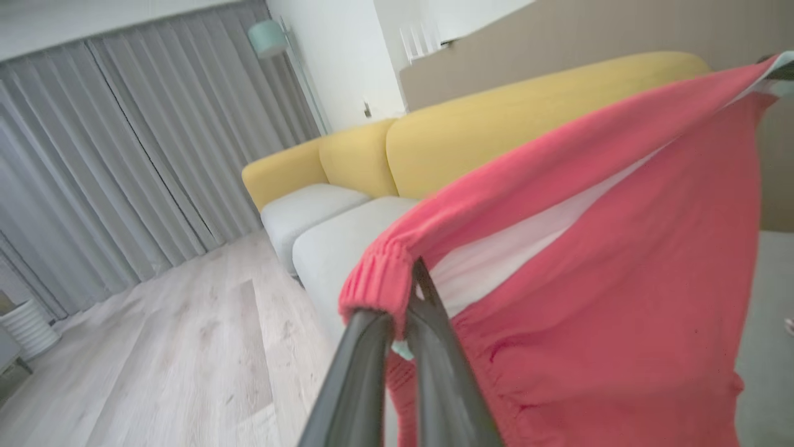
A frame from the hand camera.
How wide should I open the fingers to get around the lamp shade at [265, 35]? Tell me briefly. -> roughly 0.9 feet
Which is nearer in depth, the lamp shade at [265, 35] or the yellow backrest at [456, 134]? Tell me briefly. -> the yellow backrest
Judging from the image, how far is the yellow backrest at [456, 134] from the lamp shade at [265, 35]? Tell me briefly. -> Approximately 7.6 feet.
